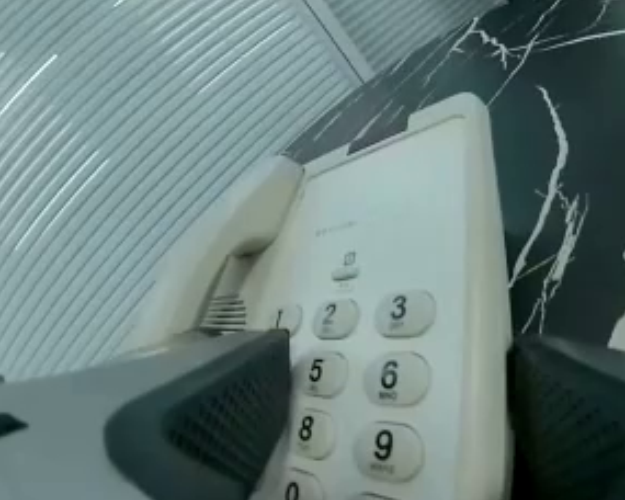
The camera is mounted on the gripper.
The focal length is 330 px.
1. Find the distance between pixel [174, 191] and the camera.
Roughly 22.9 inches
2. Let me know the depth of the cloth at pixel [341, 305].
The camera can't see the cloth from here.
